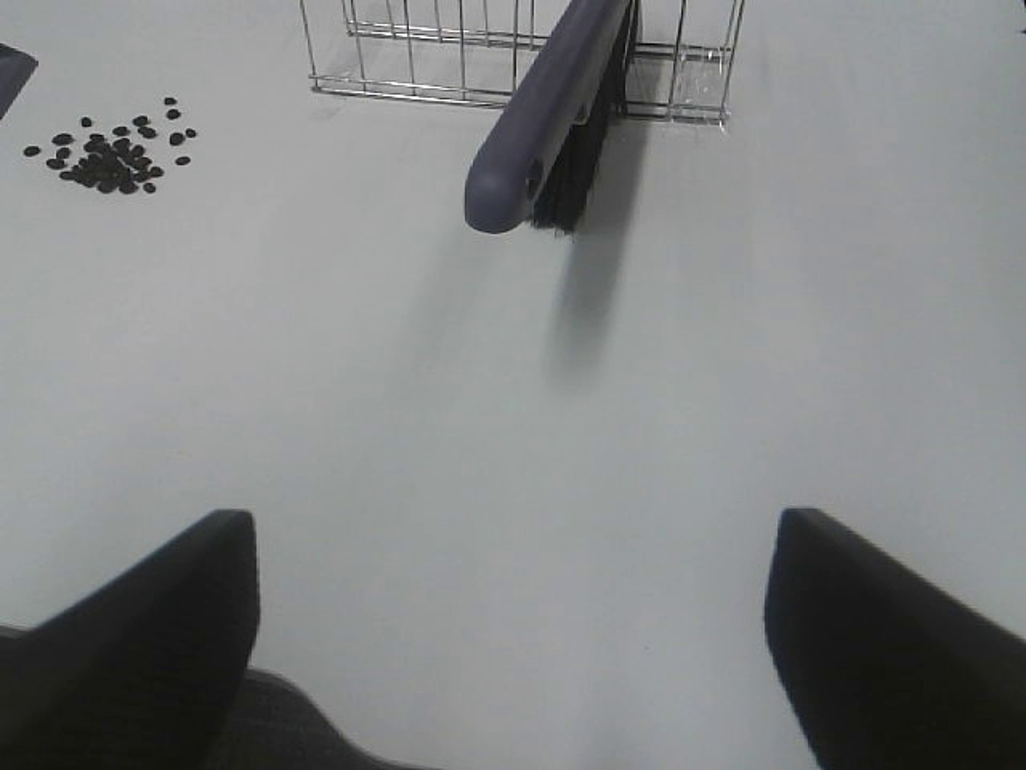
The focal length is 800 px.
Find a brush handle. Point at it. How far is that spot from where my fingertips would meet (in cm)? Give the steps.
Where the fingertips would meet: pixel (514, 565), depth ≈ 12.0 cm
Brush handle: pixel (507, 175), depth ≈ 32.7 cm
Forward = object depth - fingertip depth = 32.7 - 12.0 = 20.7 cm
Right of the fingertips ≈ -0.3 cm
Down from the fingertips ≈ -10.5 cm
Distance = √(forward² + right² + down²) = √(20.7² + (-0.3)² + (-10.5)²) = 23.2 cm
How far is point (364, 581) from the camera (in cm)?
35.9
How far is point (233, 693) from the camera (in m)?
0.110
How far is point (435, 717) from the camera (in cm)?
32.5
